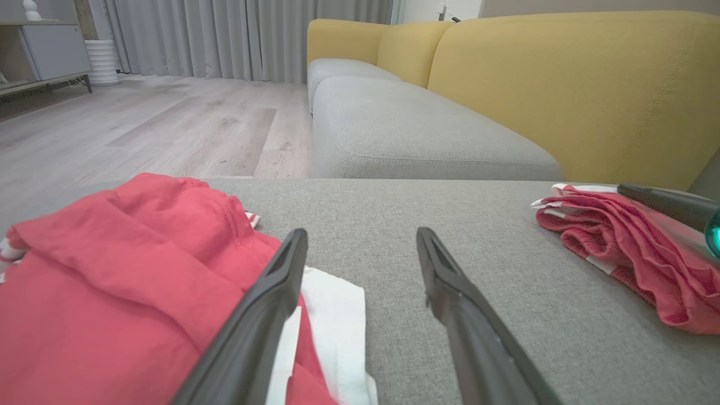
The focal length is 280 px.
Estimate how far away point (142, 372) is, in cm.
9.7
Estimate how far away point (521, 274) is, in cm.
20.9
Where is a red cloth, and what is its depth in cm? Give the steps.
Position in the image: (616, 237)
Edge pixels: (618, 280), (660, 226)
Span in the image = √((660 - 618)² + (280 - 226)²) = 68 px
Physical span ≈ 4.9 cm
Depth = focal length · physical span / span in the image = 280 · 4.9 / 68 = 20.2 cm
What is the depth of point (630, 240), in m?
0.198
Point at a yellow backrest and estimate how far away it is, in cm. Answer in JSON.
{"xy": [596, 80], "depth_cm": 61.5}
